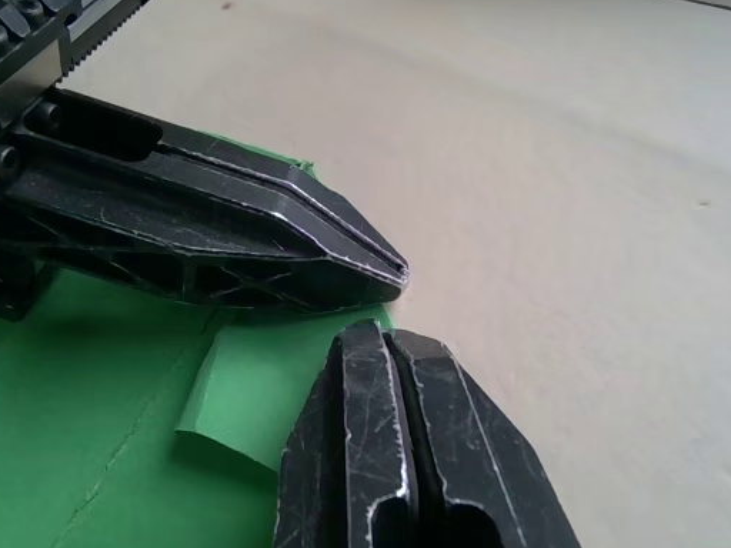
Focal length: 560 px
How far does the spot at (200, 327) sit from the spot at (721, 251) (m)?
0.104 meters
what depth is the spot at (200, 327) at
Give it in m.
0.113 meters
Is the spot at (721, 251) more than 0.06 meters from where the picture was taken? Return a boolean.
true
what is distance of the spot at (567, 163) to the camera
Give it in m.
0.126 meters
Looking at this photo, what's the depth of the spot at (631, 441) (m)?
0.091 meters
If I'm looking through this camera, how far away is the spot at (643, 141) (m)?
0.127 meters
